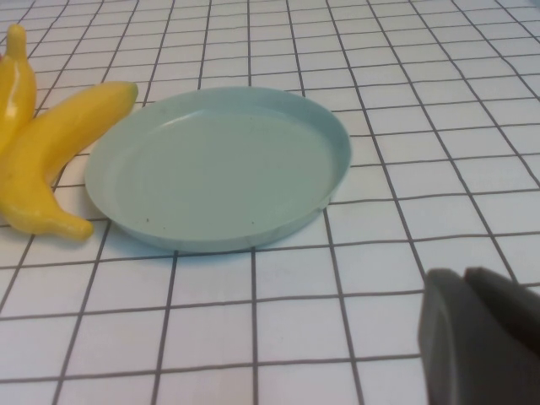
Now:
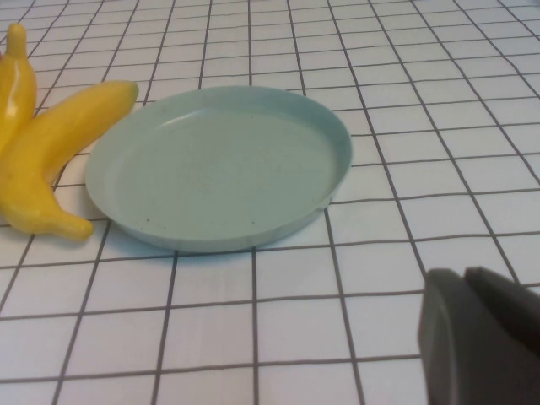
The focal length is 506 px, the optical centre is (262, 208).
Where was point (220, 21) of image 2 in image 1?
[219, 22]
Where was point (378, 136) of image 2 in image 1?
[377, 136]
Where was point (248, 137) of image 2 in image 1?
[247, 138]
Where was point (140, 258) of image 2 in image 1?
[140, 258]
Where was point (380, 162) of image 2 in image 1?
[378, 162]
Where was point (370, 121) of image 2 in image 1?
[369, 121]
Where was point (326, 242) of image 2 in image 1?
[326, 242]
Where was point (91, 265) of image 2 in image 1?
[91, 265]
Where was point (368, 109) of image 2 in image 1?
[367, 109]
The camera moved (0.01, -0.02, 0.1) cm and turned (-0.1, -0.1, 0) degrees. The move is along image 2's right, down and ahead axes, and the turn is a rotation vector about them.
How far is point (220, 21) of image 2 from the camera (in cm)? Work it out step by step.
Match in image 1: (219, 22)
Lens distortion: small
Without the rotation = (219, 22) rotated by (0.1, 0.1, 0) degrees = (220, 21)
Parallax in x = 220 - 220 = 0 px, too small to triangulate
Estimated depth ≈ 58.5 cm
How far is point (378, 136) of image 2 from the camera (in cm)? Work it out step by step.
Match in image 1: (377, 136)
Lens distortion: small
Without the rotation = (377, 136) rotated by (0.1, 0.1, 0) degrees = (378, 135)
Parallax in y = 135 - 136 = -1 px, too small to triangulate
Estimated depth ≈ 40.3 cm
